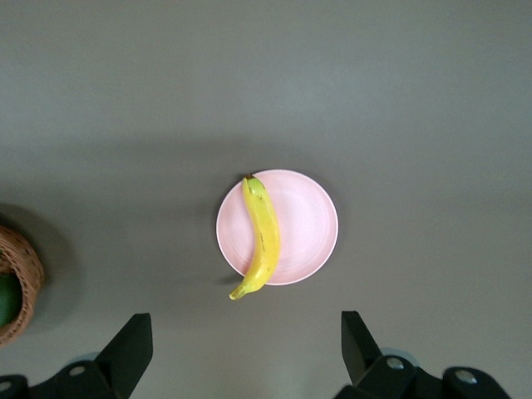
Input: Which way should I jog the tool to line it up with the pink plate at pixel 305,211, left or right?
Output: Easy: right.
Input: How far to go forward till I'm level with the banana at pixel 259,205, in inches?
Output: About 13.0 in.
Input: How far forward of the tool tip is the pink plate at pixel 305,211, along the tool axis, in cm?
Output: 36.9 cm more.
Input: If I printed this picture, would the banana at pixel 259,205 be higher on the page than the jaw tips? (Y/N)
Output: Y.
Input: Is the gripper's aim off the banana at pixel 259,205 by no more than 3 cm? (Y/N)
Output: Y.
